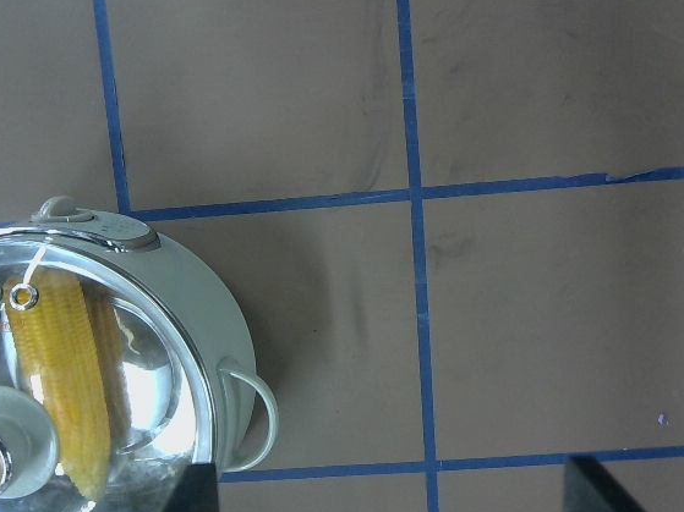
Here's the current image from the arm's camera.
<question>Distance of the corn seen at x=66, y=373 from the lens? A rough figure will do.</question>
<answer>40 cm</answer>
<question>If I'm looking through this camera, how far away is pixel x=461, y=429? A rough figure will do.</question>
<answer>49 cm</answer>
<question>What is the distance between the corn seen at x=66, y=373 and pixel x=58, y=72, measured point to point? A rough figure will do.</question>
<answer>24 cm</answer>
